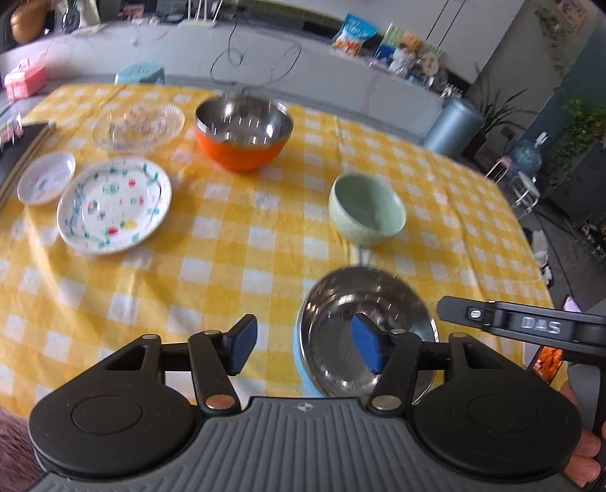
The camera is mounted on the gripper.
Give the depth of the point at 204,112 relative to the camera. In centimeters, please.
roughly 31 cm
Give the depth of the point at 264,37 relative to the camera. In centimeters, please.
roughly 110 cm
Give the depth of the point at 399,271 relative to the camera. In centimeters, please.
roughly 34 cm
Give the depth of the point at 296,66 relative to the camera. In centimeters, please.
roughly 124 cm
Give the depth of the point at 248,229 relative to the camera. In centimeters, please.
roughly 31 cm
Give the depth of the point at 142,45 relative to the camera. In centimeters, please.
roughly 101 cm
